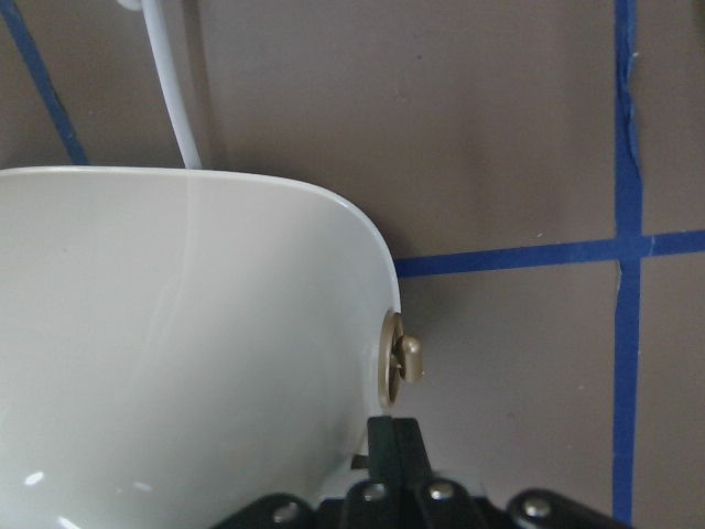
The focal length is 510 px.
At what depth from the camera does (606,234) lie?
21.0 centimetres

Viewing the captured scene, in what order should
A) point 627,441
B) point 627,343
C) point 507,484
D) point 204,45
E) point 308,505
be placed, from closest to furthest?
point 308,505 < point 204,45 < point 627,343 < point 627,441 < point 507,484

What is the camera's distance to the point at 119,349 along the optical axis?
21.2 centimetres

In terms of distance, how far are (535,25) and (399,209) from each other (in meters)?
0.088

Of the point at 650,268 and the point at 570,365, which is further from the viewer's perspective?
the point at 570,365

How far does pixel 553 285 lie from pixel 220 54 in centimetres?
17.3

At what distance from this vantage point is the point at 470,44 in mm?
187

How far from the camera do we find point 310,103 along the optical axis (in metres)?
0.212

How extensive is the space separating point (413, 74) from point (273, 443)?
156 mm

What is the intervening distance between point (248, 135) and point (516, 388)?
17.8 cm

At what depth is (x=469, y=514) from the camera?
0.346ft

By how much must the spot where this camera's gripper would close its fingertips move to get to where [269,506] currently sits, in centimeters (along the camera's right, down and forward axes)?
(-2.9, -0.7, -5.4)

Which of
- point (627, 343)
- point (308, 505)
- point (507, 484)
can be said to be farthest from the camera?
point (507, 484)

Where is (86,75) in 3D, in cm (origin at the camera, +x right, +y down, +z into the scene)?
(-12.1, -8.5, 23.0)

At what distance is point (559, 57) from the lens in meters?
0.182

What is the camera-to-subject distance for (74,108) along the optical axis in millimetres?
240

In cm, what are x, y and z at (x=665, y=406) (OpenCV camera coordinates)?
(14.8, 6.8, 24.3)

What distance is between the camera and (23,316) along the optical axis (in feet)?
0.701

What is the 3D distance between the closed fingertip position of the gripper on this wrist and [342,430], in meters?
0.045

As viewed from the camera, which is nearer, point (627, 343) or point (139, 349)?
point (139, 349)

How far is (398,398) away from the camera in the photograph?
0.281m

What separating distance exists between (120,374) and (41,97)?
137mm

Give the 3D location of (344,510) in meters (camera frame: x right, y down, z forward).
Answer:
(-0.002, 0.052, 0.108)

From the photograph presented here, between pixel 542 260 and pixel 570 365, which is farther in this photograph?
pixel 570 365

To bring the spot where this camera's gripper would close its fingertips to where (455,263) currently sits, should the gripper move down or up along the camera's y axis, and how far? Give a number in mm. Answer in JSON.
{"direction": "up", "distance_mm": 58}

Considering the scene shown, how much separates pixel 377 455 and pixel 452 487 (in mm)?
25

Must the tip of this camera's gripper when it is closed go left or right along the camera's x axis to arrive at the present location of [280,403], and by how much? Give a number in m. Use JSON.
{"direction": "left", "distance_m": 0.042}
